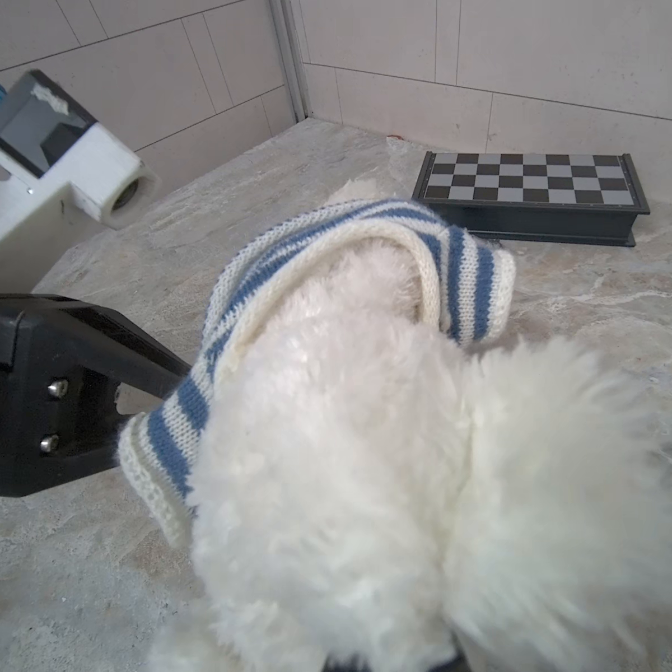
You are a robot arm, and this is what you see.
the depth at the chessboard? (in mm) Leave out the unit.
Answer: 424
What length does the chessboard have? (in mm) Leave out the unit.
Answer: 247
